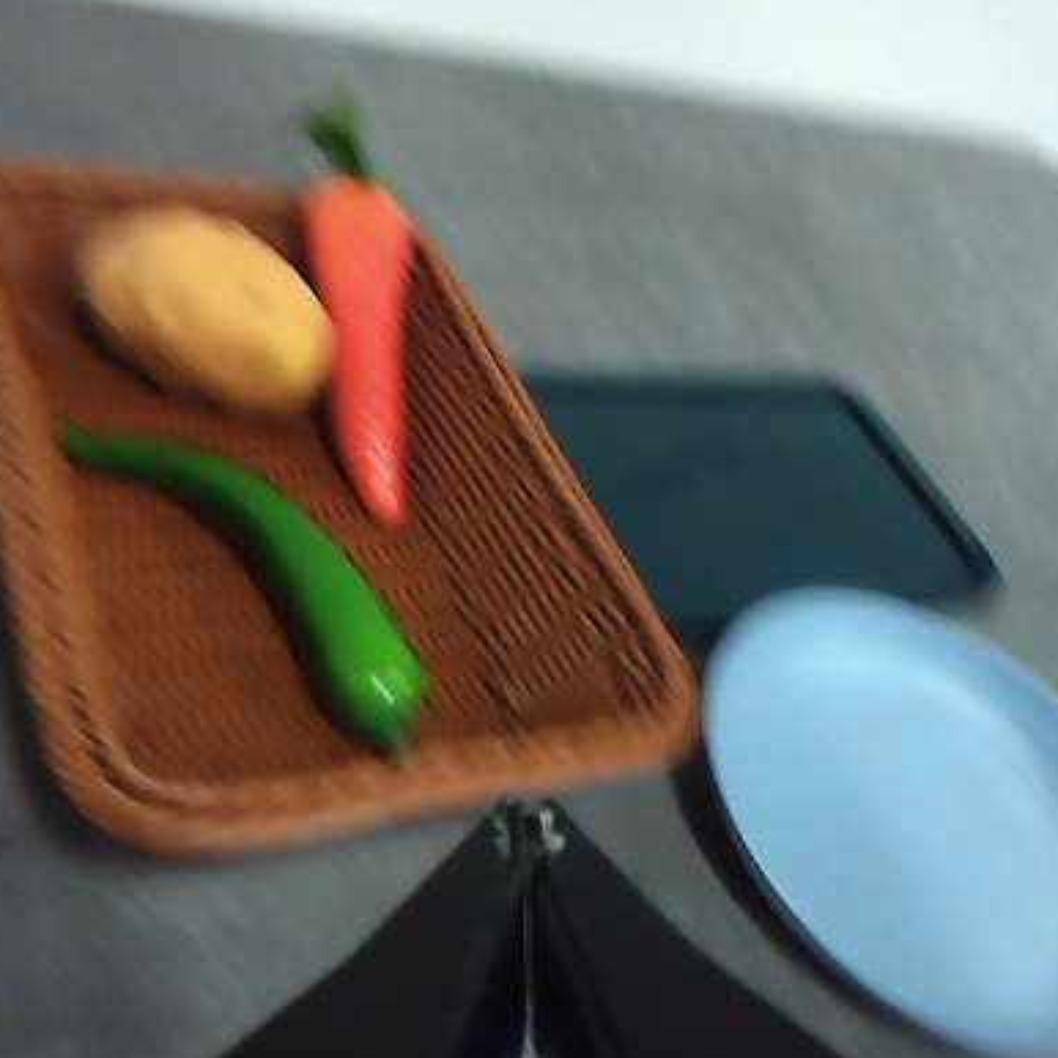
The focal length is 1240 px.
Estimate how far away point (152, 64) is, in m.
0.662
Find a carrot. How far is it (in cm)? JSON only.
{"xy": [363, 316], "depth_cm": 47.4}
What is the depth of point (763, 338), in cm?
70.8
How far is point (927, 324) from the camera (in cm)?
80.2
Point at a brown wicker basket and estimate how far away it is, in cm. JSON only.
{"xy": [154, 727], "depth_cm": 37.3}
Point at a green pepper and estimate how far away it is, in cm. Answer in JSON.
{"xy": [275, 563], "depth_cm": 40.8}
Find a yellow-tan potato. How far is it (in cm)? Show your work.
Location: (209, 305)
Edges: (75, 263), (331, 345)
Apparent span = √((331 − 75)² + (345 − 263)²) = 269 px
Real span ≈ 9.5 cm
Depth = focal length × real span / apparent span = 1240 × 9.5 / 269 = 43.8 cm
